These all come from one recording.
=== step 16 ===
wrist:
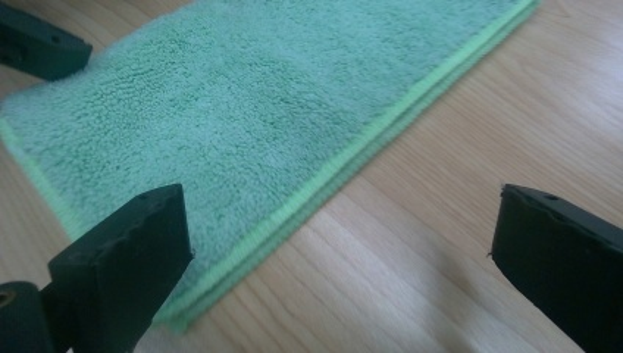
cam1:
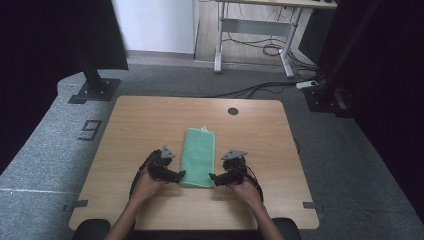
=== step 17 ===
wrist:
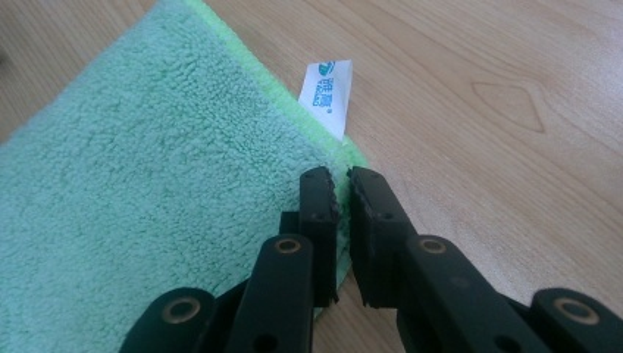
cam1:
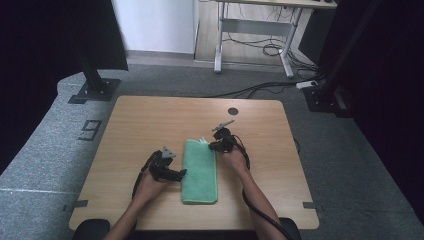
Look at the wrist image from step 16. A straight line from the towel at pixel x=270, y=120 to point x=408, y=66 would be 69mm long.
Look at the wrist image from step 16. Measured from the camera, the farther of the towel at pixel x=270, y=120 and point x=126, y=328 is the towel at pixel x=270, y=120.
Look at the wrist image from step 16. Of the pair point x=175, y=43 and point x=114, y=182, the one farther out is point x=175, y=43.
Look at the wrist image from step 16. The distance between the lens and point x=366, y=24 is 163mm.
